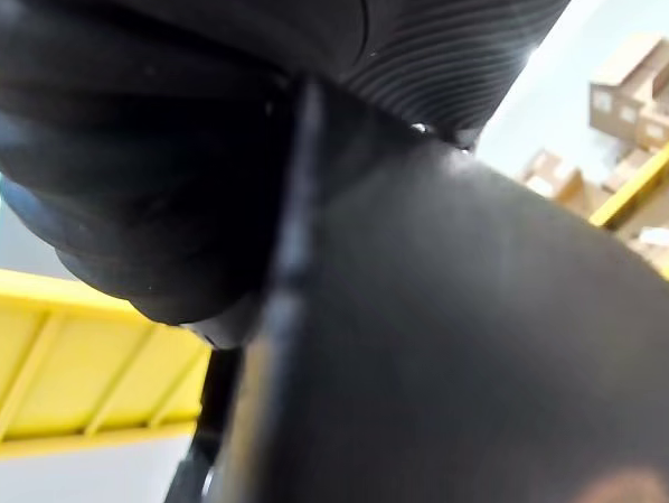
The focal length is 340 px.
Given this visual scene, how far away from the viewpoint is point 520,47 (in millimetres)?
81

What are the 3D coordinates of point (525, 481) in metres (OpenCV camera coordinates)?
(0.032, 0.039, 0.058)

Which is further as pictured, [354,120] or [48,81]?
[354,120]

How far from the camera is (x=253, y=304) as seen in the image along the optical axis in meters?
0.08

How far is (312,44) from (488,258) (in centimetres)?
5.2

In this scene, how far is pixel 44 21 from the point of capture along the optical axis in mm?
37

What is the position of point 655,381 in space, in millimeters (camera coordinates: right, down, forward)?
(71, 29, 76)

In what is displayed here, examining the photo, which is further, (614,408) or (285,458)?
(614,408)

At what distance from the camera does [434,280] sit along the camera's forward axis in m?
0.06

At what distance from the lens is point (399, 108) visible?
8.8 cm

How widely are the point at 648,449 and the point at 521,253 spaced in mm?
44

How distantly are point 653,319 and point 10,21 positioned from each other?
0.443 feet

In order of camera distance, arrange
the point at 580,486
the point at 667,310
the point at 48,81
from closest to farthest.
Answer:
the point at 48,81 < the point at 580,486 < the point at 667,310

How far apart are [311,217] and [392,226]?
0.052 ft

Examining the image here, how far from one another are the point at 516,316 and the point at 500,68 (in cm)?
5.9

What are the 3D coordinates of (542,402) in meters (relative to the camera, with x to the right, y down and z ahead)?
(0.037, 0.027, 0.061)

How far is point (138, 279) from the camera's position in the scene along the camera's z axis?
67 millimetres

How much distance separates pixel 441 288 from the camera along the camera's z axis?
63 millimetres

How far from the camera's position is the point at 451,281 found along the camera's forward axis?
6.5 centimetres

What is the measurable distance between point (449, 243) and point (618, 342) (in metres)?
0.05

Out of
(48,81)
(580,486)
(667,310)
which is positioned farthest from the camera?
(667,310)

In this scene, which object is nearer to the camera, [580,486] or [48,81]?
[48,81]

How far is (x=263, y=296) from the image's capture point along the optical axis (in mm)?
66
